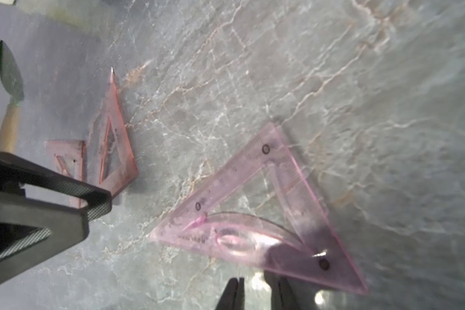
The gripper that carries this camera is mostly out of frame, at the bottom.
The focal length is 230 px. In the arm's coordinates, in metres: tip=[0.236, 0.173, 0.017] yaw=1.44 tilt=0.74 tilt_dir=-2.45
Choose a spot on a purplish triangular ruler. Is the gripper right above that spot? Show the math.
Purplish triangular ruler: at (304, 254)
Spot straight below the gripper: (268, 283)
Error right in the picture ≈ 0.017 m
Error up in the picture ≈ 0.015 m
Picture right, in the arm's axes = (cos(yaw), sin(yaw)) = (cos(1.44), sin(1.44)) = (0.130, 0.991)
Picture up, in the arm's axes = (-sin(yaw), cos(yaw)) = (-0.991, 0.130)
Move = error right × picture right + error up × picture up = 0.017 × (0.130, 0.991) + 0.015 × (-0.991, 0.130) = (-0.013, 0.019) m
Goal = tip + move = (0.236, 0.173) + (-0.013, 0.019) = (0.223, 0.192) m
Length of the move = √((-0.013)² + 0.019²) = 0.023 m
Lined up (within 0.02 m)? 0.023 ≥ 0.02, so no
